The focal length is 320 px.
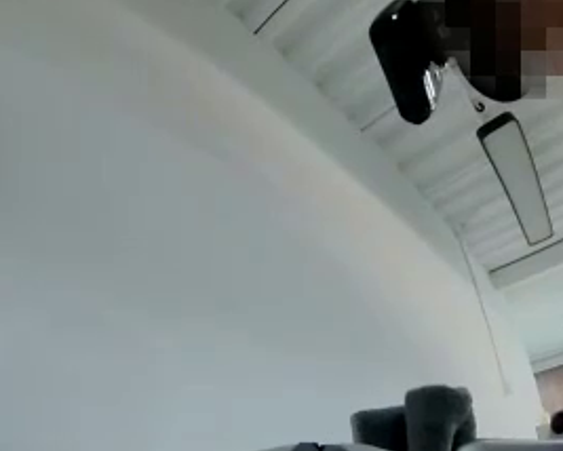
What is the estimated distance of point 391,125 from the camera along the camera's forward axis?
1704 millimetres

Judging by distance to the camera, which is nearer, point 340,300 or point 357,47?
point 340,300

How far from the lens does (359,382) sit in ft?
2.02

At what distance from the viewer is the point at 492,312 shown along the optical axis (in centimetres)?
208.4

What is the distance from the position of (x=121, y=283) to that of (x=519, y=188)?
1877 millimetres

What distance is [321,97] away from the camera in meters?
1.53

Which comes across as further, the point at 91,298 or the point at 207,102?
the point at 207,102

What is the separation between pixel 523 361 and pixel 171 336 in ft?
11.34

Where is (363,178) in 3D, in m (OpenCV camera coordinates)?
(0.343, -0.207, 1.333)

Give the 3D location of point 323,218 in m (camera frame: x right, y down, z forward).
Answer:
(0.117, -0.022, 0.893)

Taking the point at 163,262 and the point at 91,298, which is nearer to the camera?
the point at 91,298

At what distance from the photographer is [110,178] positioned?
486mm

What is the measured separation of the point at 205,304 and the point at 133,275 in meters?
0.12

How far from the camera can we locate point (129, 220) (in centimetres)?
47.1

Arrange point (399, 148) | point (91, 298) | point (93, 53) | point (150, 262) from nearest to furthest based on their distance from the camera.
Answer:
point (91, 298), point (150, 262), point (93, 53), point (399, 148)

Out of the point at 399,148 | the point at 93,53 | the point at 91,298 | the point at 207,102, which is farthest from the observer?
the point at 399,148

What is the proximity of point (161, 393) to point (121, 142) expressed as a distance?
419 mm

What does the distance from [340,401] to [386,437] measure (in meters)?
0.46

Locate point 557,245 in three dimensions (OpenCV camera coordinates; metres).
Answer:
(2.746, 0.081, 2.532)

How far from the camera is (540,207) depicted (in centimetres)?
158.1

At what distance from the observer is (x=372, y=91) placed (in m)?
1.57

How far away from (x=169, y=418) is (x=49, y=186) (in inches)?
13.98

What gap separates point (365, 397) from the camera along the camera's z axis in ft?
1.97
